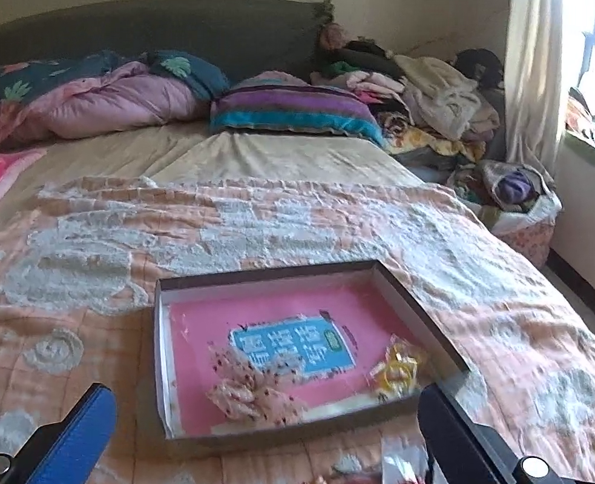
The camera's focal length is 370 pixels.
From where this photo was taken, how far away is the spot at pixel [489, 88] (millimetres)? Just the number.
1808
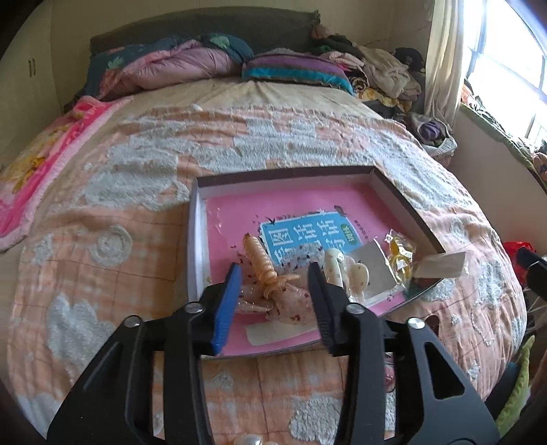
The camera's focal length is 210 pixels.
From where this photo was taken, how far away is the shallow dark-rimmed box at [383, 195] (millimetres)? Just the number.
326
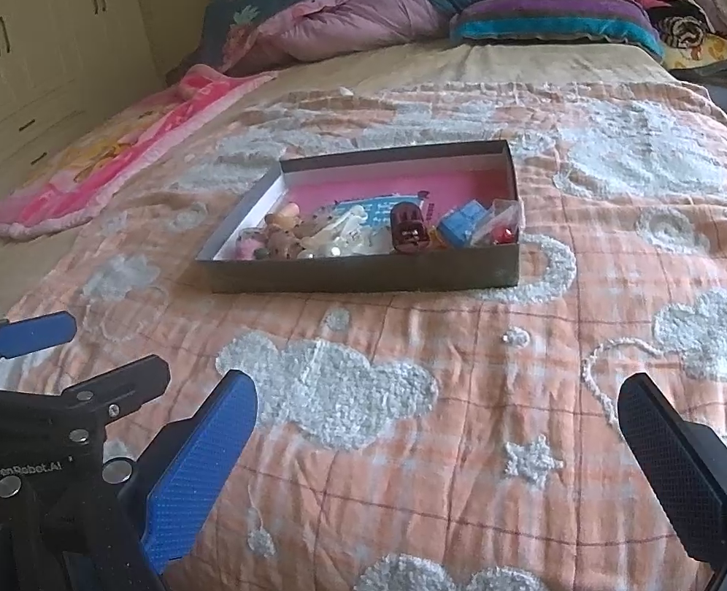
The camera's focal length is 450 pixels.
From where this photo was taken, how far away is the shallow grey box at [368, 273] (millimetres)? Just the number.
376
